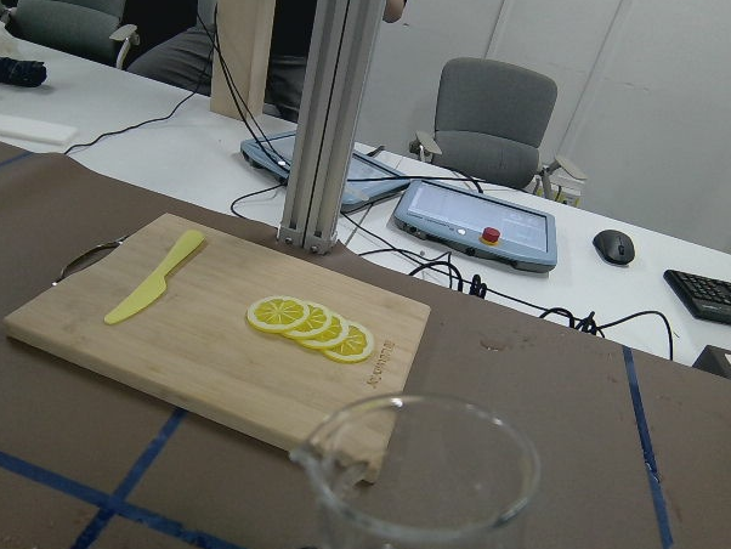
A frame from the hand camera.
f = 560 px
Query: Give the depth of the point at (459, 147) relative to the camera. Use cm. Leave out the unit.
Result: 199.1
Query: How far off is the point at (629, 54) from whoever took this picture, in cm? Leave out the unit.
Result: 219.5
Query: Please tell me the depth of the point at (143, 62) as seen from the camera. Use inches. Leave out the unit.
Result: 58.3
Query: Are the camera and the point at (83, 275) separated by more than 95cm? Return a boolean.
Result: False
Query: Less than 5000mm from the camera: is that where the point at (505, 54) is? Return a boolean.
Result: True
